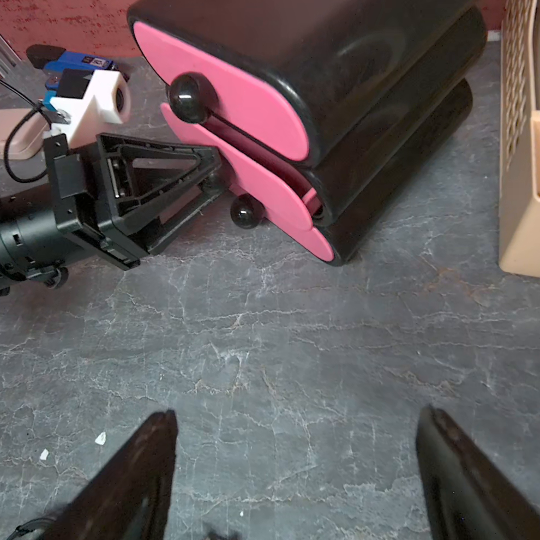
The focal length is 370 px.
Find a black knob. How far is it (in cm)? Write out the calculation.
Position in the image: (190, 90)
Edges: (175, 114), (208, 81)
Size in the image = √((208 - 175)² + (114 - 81)²) = 47 px
Physical size ≈ 2.9 cm
Depth = focal length × physical size / size in the image = 370 × 2.9 / 47 = 22.8 cm
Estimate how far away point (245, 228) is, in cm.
33.8
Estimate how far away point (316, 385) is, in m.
0.276
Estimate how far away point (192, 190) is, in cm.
34.4
